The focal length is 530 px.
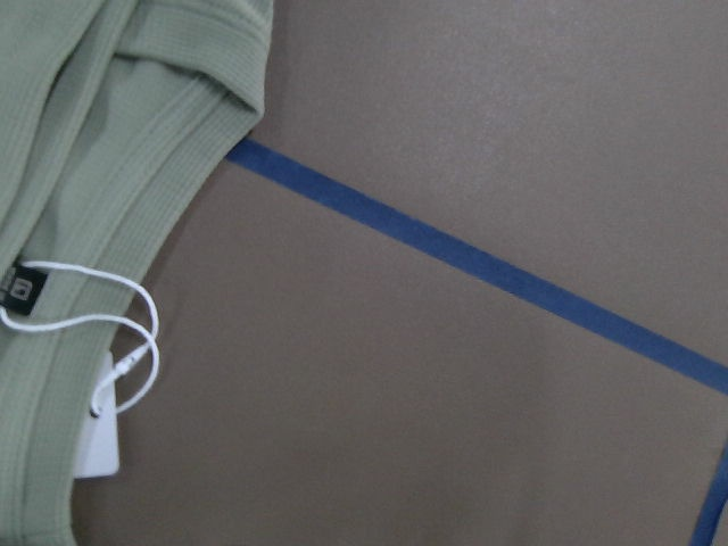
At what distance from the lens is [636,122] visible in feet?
0.675

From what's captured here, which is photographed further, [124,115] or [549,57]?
[549,57]

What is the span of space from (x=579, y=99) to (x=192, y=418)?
18.3 centimetres

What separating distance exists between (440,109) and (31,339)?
159 mm

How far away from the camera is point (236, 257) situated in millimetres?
180

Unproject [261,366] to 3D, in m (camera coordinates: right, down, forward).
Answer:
(-0.036, 0.033, 0.180)

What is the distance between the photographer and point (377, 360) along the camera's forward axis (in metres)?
0.186

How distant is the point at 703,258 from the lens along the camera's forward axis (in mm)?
208

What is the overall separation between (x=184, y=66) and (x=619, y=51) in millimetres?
163

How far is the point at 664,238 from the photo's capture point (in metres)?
0.206

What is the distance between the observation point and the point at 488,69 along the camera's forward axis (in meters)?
0.197

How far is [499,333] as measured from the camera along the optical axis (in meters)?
0.194

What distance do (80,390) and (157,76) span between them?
105 millimetres

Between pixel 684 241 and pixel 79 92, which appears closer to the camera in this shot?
pixel 79 92

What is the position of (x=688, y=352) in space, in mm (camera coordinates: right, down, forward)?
(126, 32, 205)

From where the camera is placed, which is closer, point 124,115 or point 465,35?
point 124,115

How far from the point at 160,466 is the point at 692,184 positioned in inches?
8.80

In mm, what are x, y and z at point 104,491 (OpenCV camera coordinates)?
(-85, 72, 172)

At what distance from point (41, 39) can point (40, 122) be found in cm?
2.8

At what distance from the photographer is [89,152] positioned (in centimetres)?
17.1

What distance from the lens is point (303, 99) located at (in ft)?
0.597
